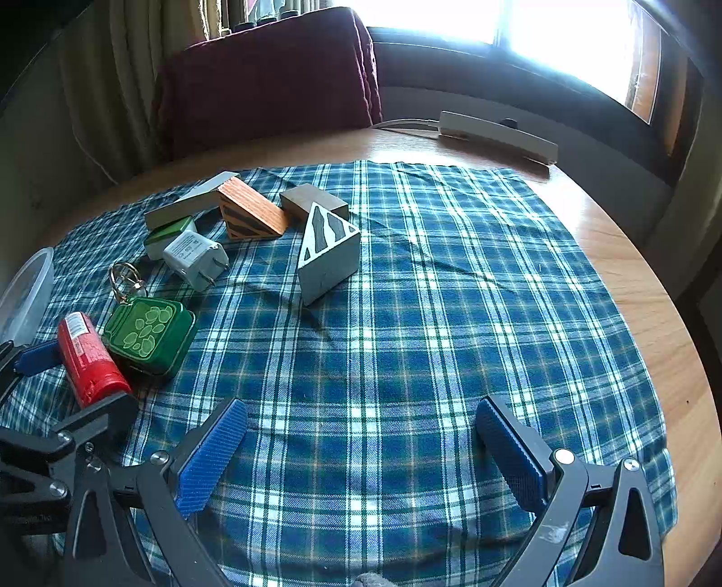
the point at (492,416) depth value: 9.1 centimeters
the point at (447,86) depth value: 44.5 centimeters
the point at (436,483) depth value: 9.2 centimeters
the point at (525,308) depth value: 14.2 centimeters
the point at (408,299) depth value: 14.8 centimeters
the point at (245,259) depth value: 17.1 centimeters
